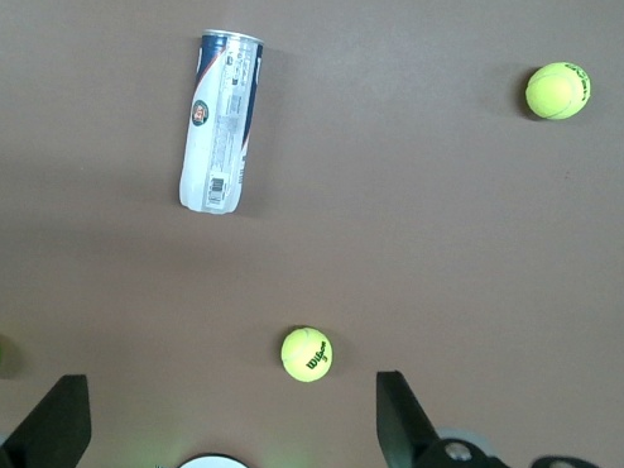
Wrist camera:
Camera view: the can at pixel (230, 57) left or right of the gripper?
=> Left.
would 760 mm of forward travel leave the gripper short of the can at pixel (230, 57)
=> No.
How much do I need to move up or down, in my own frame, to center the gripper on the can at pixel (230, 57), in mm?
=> Up: 176 mm.
